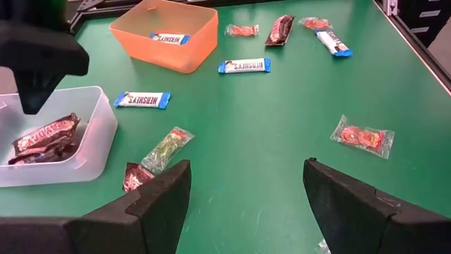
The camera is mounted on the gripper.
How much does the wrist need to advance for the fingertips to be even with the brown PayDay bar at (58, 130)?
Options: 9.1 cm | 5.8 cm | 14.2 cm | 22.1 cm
22.1 cm
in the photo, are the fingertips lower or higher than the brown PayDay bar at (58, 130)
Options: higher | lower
lower
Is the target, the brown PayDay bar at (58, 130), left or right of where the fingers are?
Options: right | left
left
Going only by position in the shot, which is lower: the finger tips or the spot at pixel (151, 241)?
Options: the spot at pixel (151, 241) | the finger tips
the spot at pixel (151, 241)
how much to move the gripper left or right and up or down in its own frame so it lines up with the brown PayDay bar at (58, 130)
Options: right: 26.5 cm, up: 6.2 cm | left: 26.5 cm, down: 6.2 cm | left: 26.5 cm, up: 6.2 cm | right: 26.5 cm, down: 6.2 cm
left: 26.5 cm, down: 6.2 cm
